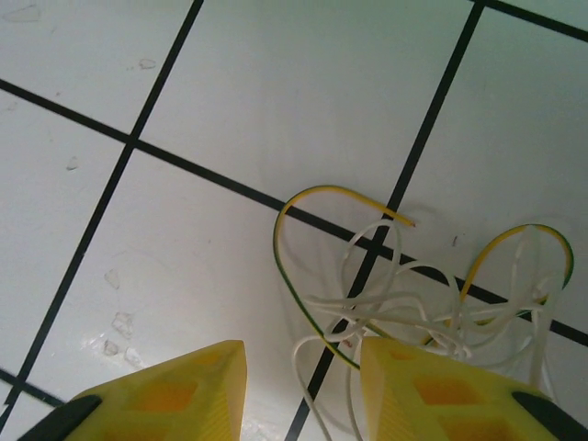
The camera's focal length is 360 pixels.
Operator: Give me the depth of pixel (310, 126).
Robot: 134mm
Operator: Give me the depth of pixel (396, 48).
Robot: 134mm
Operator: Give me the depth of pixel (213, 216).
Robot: 134mm
